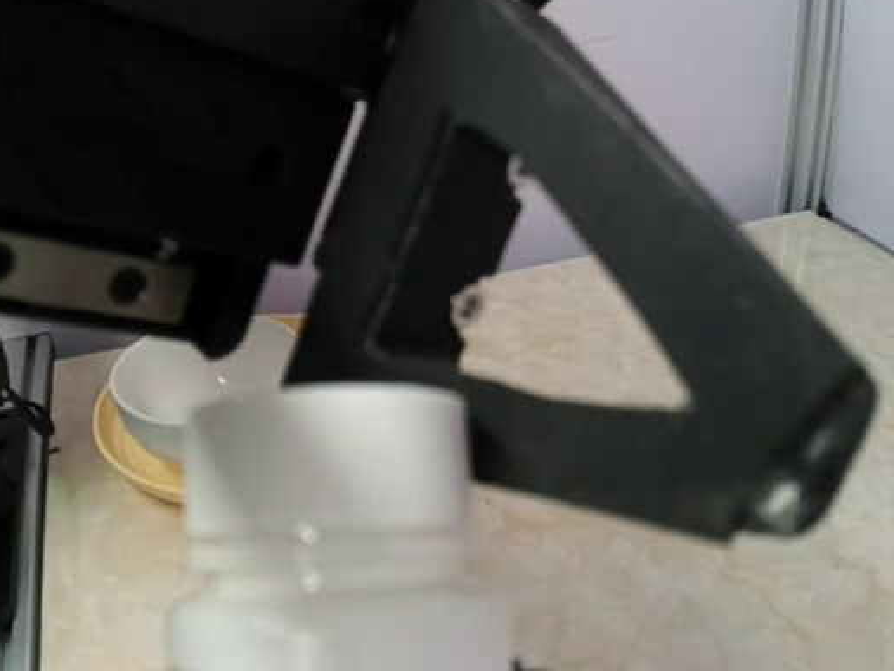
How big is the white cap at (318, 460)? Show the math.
Actual span ≈ 2.6 cm
Edge pixels: (186, 465), (466, 456)
Apparent span = sqrt((466 - 186)^2 + (465 - 456)^2) = 280 px
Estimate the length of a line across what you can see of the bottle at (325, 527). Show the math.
Actual span ≈ 2.5 cm
Edge pixels: (186, 527), (465, 527)
Apparent span = 465 - 186 = 279 px
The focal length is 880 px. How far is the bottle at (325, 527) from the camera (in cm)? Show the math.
Distance from the camera = focal length * actual span / apparent span = 880 * 2.5 / 279 = 7.9 cm
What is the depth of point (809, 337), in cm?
6.4
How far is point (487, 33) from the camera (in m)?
0.099
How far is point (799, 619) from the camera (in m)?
0.384
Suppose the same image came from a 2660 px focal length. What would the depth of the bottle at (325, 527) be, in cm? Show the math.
Distance from the camera = focal length * actual span / apparent span = 2660 * 2.5 / 279 = 23.8 cm
